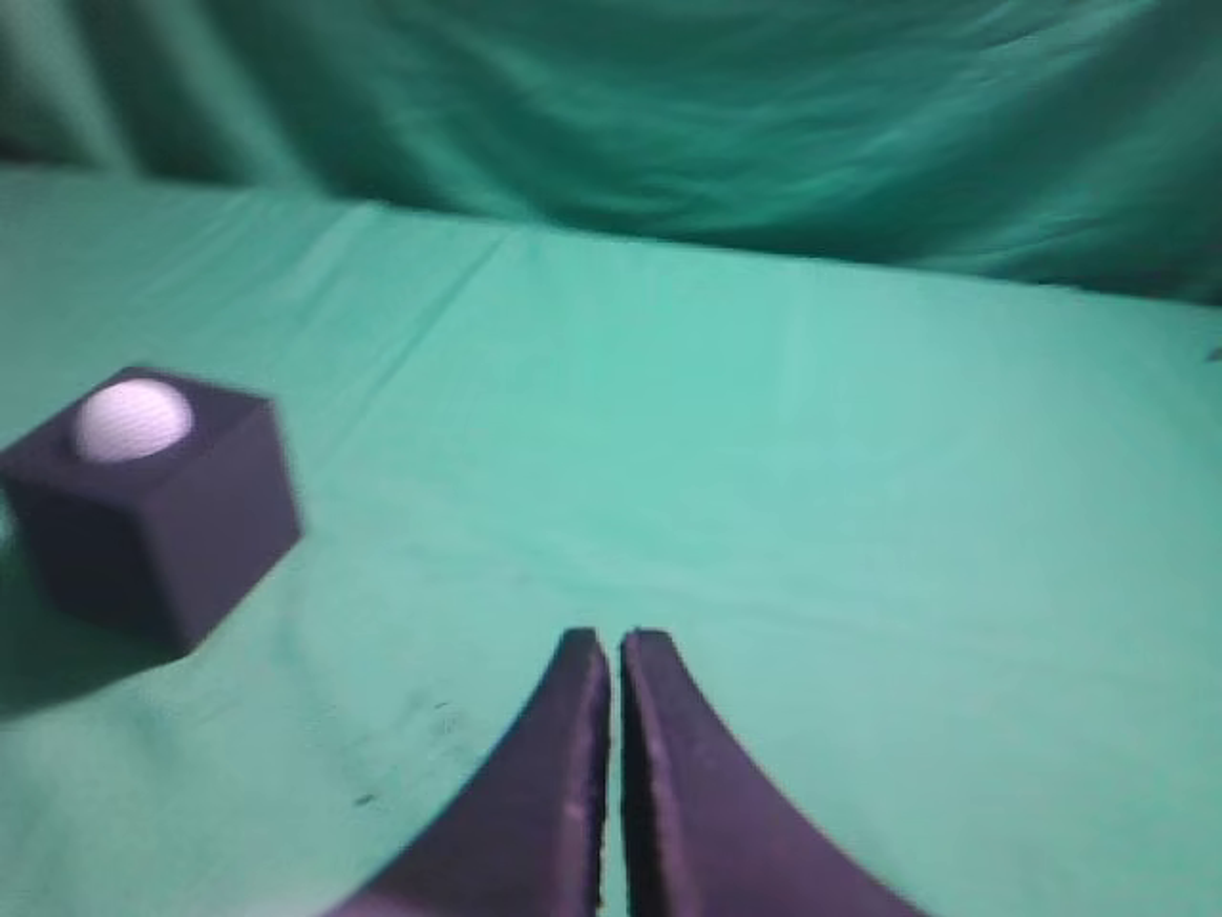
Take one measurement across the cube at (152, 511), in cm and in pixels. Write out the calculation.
Physical span ≈ 12.1 cm
Edges: (42, 586), (277, 428)
Span in the image = √((277 - 42)² + (586 - 428)²) = 283 px
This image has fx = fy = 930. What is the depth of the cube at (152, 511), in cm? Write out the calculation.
Depth = focal length · physical span / span in the image = 930 · 12.1 / 283 = 39.8 cm
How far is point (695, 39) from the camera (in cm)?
66.5
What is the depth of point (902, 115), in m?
0.655
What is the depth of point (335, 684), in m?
0.389
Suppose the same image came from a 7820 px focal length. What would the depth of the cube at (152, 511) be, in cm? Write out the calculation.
Depth = focal length · physical span / span in the image = 7820 · 12.1 / 283 = 334.4 cm
